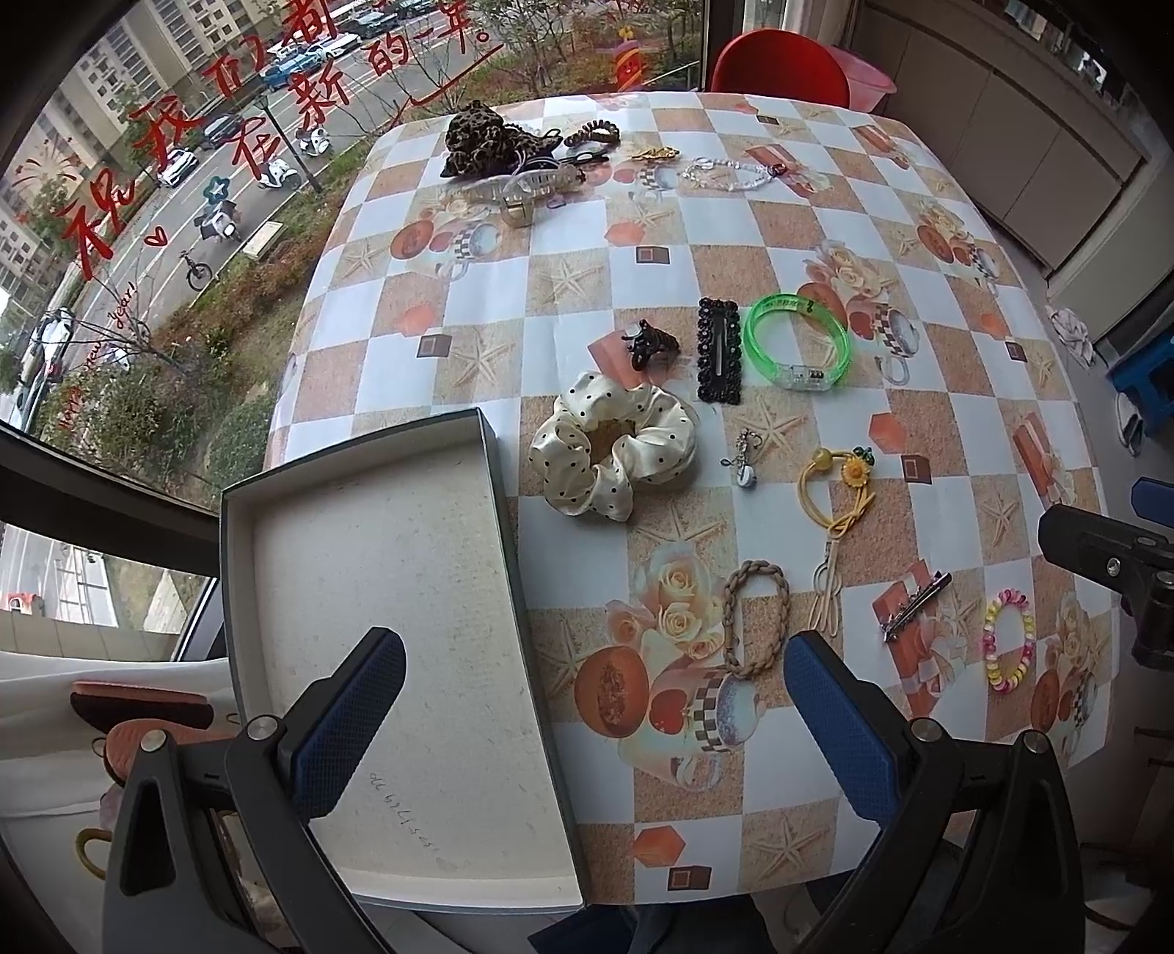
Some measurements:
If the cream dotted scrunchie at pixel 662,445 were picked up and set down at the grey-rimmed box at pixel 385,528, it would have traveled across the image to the left.
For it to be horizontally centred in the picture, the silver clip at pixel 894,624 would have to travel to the left.
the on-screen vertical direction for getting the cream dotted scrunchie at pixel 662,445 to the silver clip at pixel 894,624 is down
